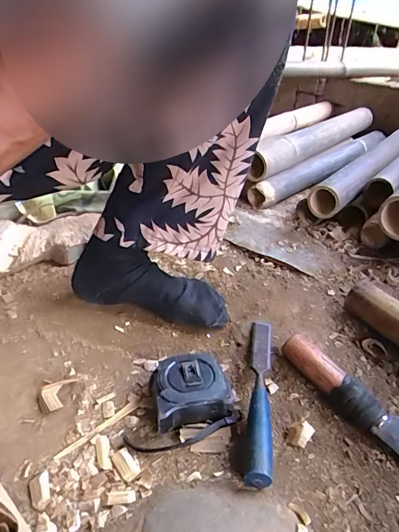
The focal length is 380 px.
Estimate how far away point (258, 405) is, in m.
0.421
